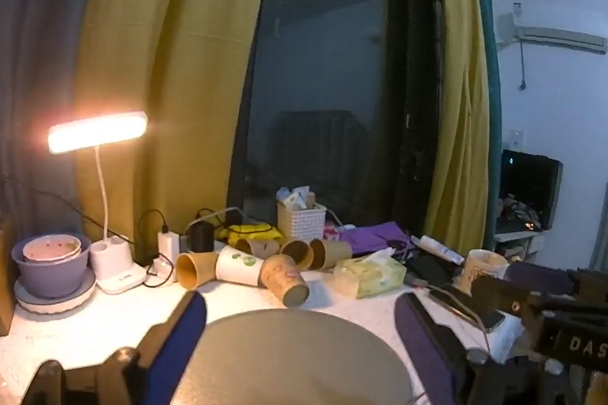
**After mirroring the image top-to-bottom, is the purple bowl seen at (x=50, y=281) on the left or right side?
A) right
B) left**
B) left

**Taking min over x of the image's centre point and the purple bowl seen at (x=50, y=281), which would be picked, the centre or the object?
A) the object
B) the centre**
A) the object

